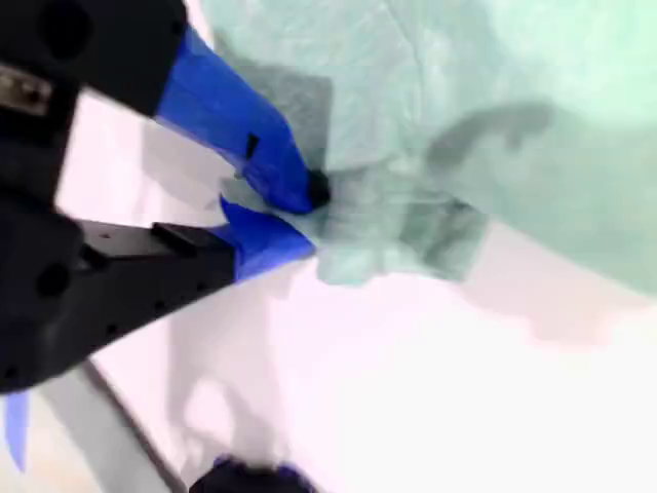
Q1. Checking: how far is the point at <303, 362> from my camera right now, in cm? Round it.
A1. 15 centimetres

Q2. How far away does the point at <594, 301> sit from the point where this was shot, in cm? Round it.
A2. 10 centimetres

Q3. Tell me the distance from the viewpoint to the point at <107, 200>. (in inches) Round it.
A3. 8 inches

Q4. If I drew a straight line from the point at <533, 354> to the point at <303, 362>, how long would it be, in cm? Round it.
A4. 7 centimetres

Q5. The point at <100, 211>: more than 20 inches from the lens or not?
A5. no

